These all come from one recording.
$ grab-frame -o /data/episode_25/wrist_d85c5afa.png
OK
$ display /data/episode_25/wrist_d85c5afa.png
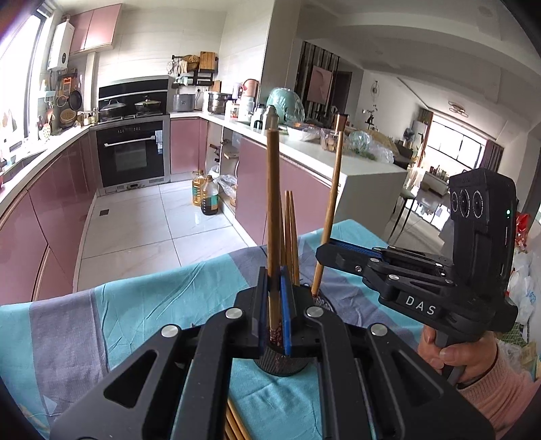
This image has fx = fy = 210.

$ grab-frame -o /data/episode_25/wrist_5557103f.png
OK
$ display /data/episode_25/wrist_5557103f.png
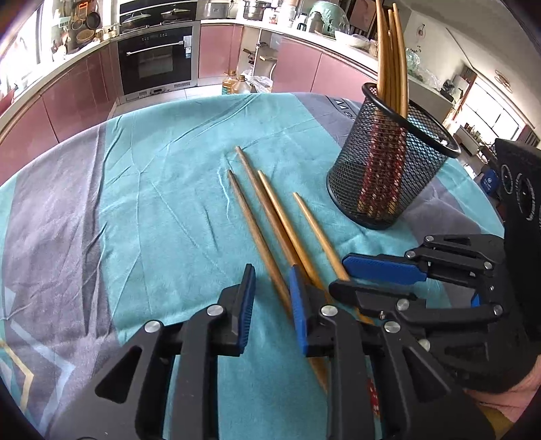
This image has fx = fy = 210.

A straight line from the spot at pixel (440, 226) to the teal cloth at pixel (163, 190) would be twenty-seven centimetres long.
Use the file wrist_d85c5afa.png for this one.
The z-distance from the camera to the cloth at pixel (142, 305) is twenty-four centimetres.
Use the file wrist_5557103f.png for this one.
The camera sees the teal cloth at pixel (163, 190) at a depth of fourteen centimetres.
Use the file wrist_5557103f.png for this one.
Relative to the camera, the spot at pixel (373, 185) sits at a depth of thirteen centimetres.
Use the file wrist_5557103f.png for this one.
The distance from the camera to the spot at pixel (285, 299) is eleven centimetres.
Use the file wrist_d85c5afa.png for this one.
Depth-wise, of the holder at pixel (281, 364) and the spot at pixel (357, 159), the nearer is the holder at pixel (281, 364).
